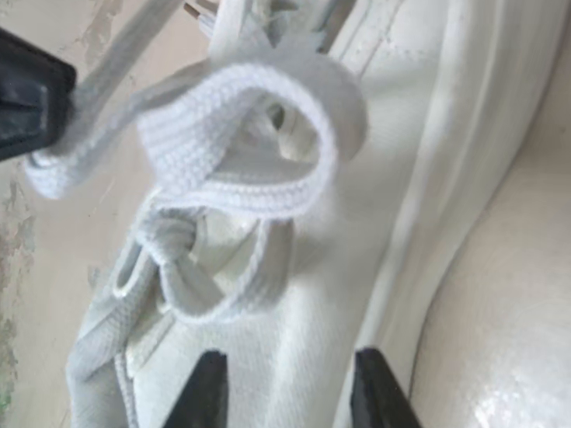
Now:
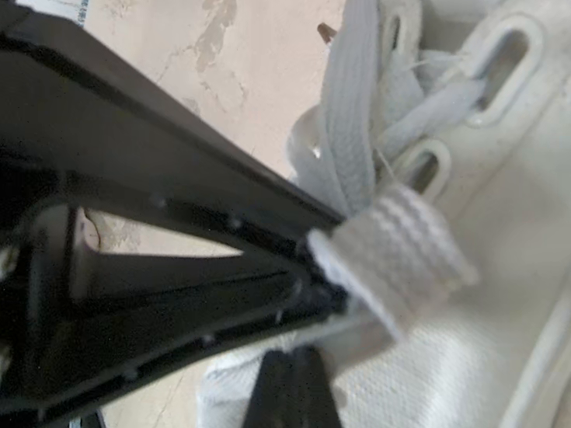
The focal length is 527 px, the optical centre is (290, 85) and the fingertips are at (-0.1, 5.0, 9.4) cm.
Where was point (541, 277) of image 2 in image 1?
[378, 211]
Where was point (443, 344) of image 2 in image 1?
[293, 289]
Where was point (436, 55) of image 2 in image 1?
[284, 13]
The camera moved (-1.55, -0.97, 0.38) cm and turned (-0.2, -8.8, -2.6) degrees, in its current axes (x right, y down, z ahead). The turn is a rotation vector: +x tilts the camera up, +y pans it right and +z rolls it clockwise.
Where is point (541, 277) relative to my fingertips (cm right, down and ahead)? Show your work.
In image 1: (378, 211)
Lens distortion: small
Without the rotation = (378, 211) rotated by (0.2, 8.8, 2.6) degrees = (458, 220)
Parallax in x = 458 - 541 = -83 px
Pixels from centre = 458 - 290 = 168 px
Depth = (focal length × move right - pixels from centre × move ahead) / parallax = (527 × (-1.55) - 168 × 0.38) / (-83) = (-816.85 - 63.84) / (-83) = -880.69 / (-83) = 10.6 cm
Right of the camera ≈ 5.1 cm
Down from the camera ≈ 3.6 cm
Offset = (right, down, depth) - fingertips = (5.1, 3.6, 10.6) - (-0.1, 5.0, 9.4) = (5.2, -1.4, 1.2) cm
Is that point where the fingertips would close? no
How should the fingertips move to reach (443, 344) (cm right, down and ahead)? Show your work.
In image 1: (293, 289)
Lens distortion: small
Without the rotation = (293, 289) rotated by (0.2, 8.8, 2.6) degrees = (365, 291)
Parallax in x = 365 - 443 = -78 px
Pixels from centre = 365 - 290 = 75 px
Depth = (focal length × move right - pixels from centre × move ahead) / parallax = (527 × (-1.55) - 75 × 0.38) / (-78) = (-816.85 - 28.5) / (-78) = -845.35 / (-78) = 10.8 cm
Right of the camera ≈ 3.2 cm
Down from the camera ≈ 5.0 cm
Offset = (right, down, depth) - fingertips = (3.2, 5.0, 10.8) - (-0.1, 5.0, 9.4) = (3.3, 0.0, 1.4) cm
Is that point where the fingertips would close? maybe
